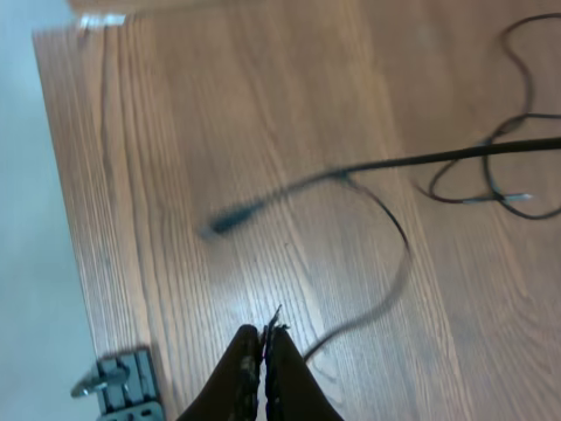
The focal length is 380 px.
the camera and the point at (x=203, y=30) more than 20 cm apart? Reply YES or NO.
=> YES
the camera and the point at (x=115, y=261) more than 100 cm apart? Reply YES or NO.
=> NO
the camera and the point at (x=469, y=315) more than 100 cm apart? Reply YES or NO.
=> NO
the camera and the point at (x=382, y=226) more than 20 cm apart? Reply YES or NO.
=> YES
